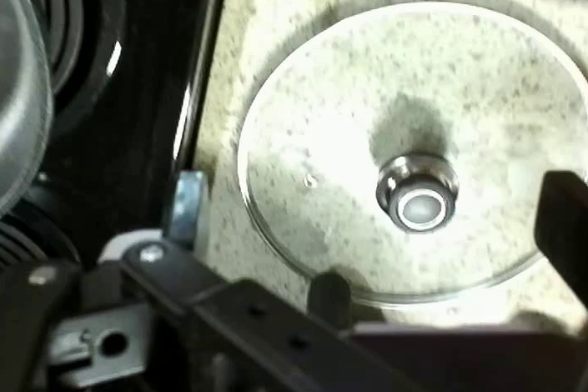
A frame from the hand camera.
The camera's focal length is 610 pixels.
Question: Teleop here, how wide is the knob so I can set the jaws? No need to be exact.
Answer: 5 centimeters wide.

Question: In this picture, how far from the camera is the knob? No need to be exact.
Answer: Roughly 42 centimeters.

